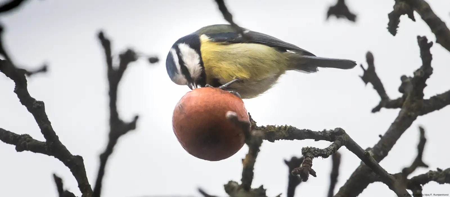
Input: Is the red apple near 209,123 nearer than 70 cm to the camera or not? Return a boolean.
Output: True
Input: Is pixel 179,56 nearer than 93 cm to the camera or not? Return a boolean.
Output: True
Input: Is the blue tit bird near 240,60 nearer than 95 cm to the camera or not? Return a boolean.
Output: True
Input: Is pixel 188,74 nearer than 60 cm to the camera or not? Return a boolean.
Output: True
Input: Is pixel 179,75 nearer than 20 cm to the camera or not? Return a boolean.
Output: False
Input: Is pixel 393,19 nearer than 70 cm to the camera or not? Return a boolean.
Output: True
